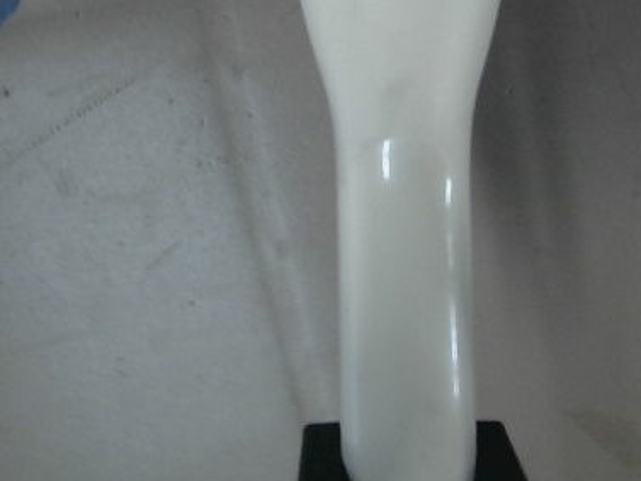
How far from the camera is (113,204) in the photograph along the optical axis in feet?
0.850

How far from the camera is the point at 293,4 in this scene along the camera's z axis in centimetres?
23.6

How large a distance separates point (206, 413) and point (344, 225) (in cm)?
16.7

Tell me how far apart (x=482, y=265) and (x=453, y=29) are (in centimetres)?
14.5

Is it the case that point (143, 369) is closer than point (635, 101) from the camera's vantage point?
No

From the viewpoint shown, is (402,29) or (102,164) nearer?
(402,29)

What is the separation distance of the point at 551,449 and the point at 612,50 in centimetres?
15.0

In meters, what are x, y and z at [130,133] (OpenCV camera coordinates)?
(-0.060, -0.034, 0.250)

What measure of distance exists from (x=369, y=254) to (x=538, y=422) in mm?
181

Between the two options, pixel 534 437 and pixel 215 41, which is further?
pixel 534 437

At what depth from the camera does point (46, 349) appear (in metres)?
0.281

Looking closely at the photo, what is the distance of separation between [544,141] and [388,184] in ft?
0.422

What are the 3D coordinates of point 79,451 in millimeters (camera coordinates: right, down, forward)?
(-88, 77, 297)

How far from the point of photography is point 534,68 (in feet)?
0.792

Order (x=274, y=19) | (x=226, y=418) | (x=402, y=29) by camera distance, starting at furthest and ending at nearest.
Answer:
(x=226, y=418)
(x=274, y=19)
(x=402, y=29)

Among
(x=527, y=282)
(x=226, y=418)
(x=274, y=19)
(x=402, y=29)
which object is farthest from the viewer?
(x=226, y=418)

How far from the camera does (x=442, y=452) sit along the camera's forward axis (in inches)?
5.52

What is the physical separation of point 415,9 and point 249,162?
129mm

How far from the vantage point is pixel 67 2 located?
0.235 m

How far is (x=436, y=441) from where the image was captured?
140 millimetres

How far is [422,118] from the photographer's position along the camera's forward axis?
13.7cm

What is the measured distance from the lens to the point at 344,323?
0.147 metres

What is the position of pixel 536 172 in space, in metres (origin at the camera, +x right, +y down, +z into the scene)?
(0.070, -0.022, 0.255)
